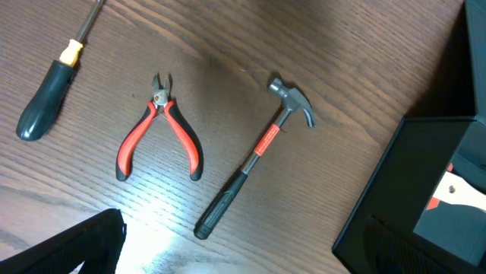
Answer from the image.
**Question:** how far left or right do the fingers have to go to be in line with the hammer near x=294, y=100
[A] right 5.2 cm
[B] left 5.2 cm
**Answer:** A

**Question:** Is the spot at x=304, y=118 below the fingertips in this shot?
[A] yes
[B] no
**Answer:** B

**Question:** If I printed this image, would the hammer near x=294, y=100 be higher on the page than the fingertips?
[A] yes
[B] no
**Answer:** A

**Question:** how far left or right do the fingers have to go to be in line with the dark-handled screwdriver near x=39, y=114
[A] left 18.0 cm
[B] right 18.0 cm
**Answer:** A

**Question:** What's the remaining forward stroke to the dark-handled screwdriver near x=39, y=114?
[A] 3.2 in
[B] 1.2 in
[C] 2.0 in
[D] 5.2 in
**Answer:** D

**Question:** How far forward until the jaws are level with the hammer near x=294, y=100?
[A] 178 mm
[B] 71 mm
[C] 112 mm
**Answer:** A

